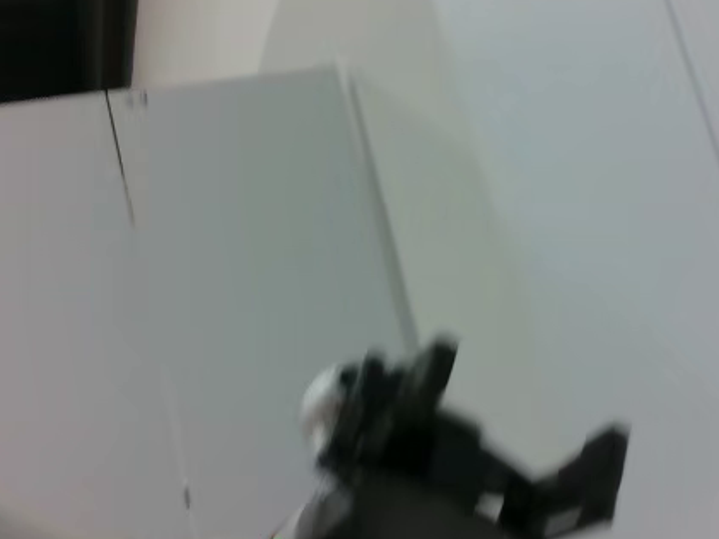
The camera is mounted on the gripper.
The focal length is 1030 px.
Q1. How far does the camera sit from the spot at pixel (327, 137)?
A1. Around 5.3 ft

Q2. How far does the camera sit from the spot at pixel (426, 14)?
A2. Around 4.2 ft

Q3. How far does the camera sit from the spot at pixel (424, 212)?
A3. Around 4.6 ft

Q4. How far does the camera sit from the spot at pixel (429, 0)?
A4. Around 4.1 ft

Q5. How far does the camera sit from the spot at pixel (656, 70)?
A5. Around 2.8 ft

Q6. How far does the camera sit from the spot at pixel (513, 12)?
A6. Around 3.4 ft

Q7. What is the direct line distance between the spot at pixel (327, 137) and the spot at pixel (492, 21)?
A7. Around 1.9 ft

